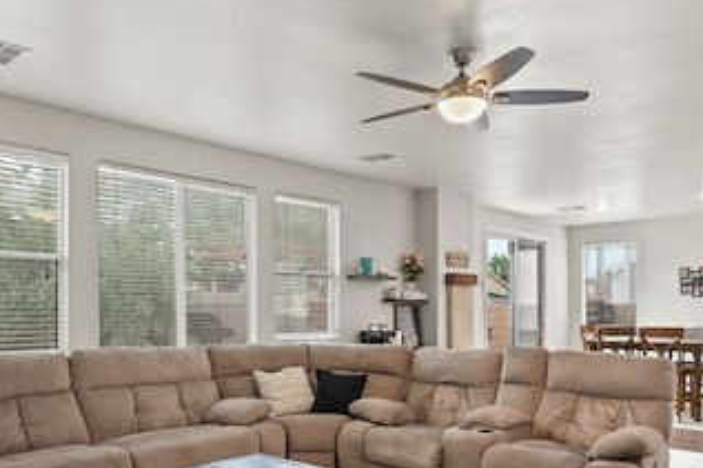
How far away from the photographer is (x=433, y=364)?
16.0ft

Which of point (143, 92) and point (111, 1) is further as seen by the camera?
point (143, 92)

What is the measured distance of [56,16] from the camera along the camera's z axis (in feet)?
10.7

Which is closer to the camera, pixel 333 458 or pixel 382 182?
pixel 333 458

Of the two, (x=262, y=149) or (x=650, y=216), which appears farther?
(x=650, y=216)

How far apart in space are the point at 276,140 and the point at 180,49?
6.24 ft

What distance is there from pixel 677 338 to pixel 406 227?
129 inches

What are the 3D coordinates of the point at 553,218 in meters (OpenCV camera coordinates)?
(3.15, -0.19, 9.99)

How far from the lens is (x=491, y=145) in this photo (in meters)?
5.62

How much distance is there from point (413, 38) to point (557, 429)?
2543mm

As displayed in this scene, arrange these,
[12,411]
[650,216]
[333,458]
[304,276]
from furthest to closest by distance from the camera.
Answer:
[650,216] > [304,276] > [333,458] > [12,411]

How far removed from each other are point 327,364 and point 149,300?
156 centimetres

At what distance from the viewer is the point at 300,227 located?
6.39 meters

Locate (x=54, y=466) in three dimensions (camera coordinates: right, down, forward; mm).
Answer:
(-1599, 1257, 3256)

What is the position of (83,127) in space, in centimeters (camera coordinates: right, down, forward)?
(-198, -76, 483)

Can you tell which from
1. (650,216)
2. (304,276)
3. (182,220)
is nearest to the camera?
(182,220)

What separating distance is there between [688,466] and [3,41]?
5758 millimetres

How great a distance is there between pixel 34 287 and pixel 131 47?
191 cm

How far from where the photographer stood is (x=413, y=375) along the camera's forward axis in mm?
5002

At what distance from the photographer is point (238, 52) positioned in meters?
3.69

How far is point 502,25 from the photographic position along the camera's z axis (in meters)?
3.31

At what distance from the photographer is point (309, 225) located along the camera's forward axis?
21.3 feet

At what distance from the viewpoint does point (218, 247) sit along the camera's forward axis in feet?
18.4
